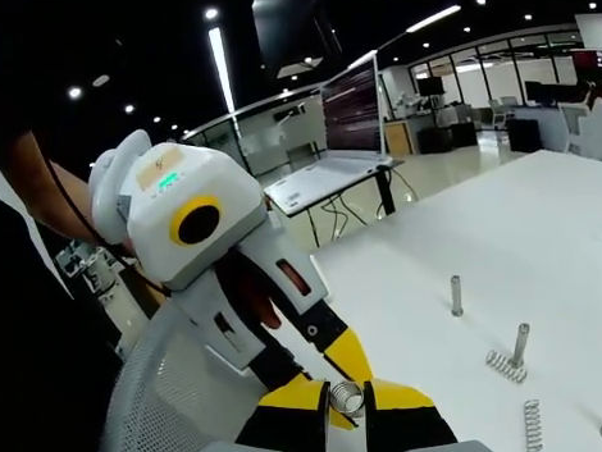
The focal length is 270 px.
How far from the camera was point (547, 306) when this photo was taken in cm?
22.4

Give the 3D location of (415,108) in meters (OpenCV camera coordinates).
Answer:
(2.247, -2.528, 4.903)

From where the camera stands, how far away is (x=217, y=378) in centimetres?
27.2

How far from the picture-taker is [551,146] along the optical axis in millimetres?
2729

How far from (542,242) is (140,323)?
342.9 centimetres

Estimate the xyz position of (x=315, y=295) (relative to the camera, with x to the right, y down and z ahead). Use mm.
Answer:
(8, 38, 147)

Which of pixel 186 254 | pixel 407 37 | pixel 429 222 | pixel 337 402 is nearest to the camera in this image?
pixel 337 402

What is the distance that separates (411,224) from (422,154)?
489.7 cm

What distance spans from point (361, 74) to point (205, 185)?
58.3 centimetres

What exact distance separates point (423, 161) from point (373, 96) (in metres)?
4.310

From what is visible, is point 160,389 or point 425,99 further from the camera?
point 425,99

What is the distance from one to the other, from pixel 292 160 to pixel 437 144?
3227 millimetres

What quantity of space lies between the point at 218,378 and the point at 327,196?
39.0 centimetres

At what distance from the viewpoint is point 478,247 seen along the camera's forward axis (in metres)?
0.399

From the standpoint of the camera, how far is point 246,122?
234.10 inches

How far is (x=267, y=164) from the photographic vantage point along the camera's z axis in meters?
6.248

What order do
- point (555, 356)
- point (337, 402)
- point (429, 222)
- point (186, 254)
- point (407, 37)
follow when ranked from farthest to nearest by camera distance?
1. point (407, 37)
2. point (429, 222)
3. point (555, 356)
4. point (186, 254)
5. point (337, 402)

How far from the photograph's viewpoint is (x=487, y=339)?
23.5cm

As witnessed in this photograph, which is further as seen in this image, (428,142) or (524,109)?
(428,142)

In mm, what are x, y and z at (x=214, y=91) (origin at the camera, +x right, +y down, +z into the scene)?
(-1913, -2902, 5120)

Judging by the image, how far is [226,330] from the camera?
0.141 meters

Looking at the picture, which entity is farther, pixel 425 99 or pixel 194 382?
pixel 425 99

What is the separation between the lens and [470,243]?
420 mm
